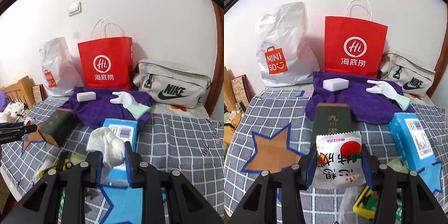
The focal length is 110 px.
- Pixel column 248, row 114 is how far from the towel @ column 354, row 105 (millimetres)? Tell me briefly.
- 369 millimeters
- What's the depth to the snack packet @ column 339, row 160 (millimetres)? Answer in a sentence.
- The snack packet @ column 339, row 160 sits about 97 millimeters away.
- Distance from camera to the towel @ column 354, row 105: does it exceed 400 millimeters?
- No
